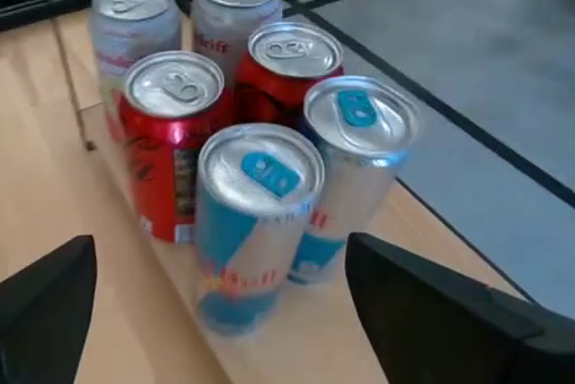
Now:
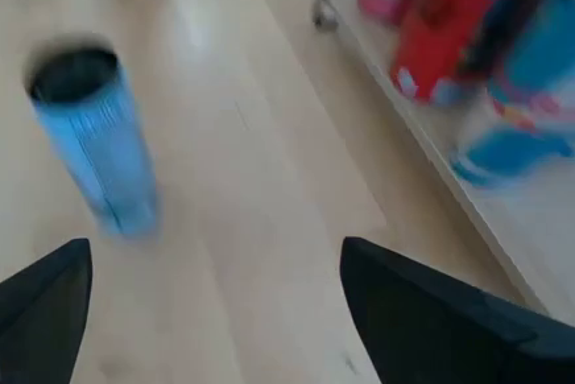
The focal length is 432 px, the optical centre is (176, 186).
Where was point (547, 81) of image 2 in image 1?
[222, 259]
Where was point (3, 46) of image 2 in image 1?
out of view
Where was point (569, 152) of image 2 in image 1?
[303, 280]
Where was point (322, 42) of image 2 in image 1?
[89, 159]
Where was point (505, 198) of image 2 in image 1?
[251, 344]
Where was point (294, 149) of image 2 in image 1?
hidden
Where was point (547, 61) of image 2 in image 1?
[214, 242]
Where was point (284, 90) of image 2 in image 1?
[48, 227]
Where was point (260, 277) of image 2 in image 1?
out of view
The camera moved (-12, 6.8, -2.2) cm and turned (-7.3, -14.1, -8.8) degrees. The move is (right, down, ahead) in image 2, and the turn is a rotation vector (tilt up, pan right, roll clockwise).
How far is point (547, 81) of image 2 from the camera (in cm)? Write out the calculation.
Match in image 1: (222, 259)
Lens distortion: too large to triangulate
Estimated depth ≈ 21.3 cm
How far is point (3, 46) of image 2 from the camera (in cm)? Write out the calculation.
Match in image 1: out of view, so can't triangulate
Estimated depth ≈ 49.3 cm
